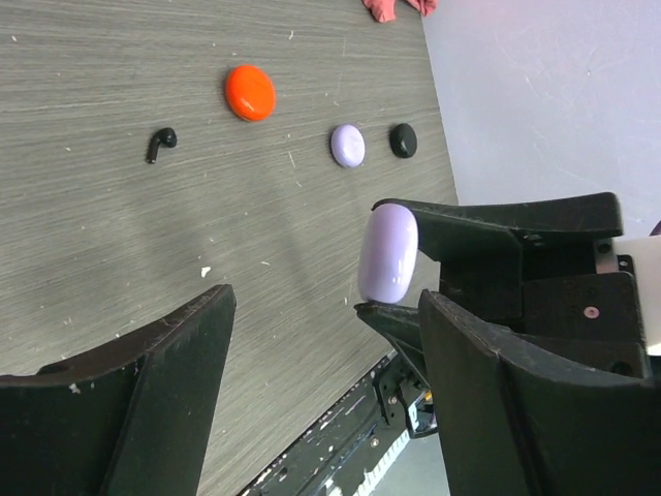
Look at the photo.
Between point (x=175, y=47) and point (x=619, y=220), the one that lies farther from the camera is point (x=175, y=47).
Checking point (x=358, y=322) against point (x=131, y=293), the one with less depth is point (x=131, y=293).
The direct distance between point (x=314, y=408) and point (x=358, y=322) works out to 0.11 m.
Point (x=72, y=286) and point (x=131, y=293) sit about 0.04 m from each other.
